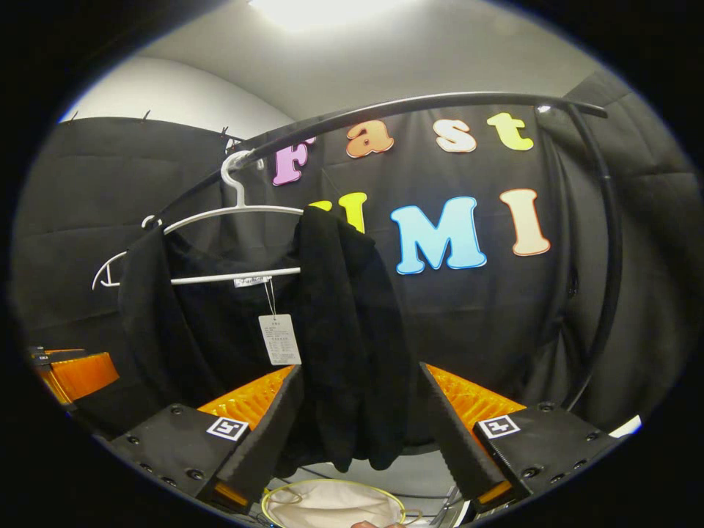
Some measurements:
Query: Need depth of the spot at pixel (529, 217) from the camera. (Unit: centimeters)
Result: 71.1 cm
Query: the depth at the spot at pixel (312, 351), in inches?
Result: 11.7 in
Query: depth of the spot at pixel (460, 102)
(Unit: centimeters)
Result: 16.8 cm
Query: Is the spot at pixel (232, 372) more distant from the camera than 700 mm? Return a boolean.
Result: False
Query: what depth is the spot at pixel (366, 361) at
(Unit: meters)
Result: 0.299 m
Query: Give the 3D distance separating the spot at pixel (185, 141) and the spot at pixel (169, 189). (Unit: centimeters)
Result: 37.5 cm
